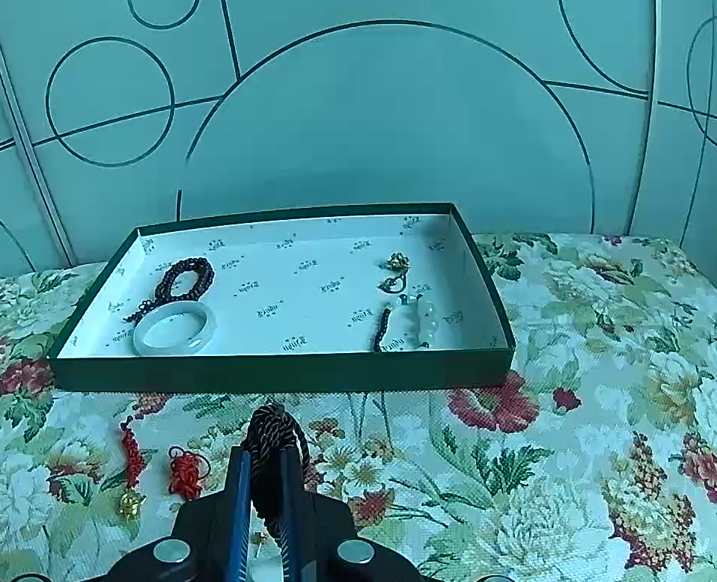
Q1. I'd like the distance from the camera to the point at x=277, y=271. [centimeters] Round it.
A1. 42cm.

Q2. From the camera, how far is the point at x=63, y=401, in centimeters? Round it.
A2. 29cm.

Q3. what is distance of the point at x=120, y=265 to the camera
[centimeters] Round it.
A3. 41cm.

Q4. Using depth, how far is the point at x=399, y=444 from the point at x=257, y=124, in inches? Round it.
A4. 13in.

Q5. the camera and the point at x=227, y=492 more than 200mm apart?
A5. No.

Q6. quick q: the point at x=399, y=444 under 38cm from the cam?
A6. Yes.

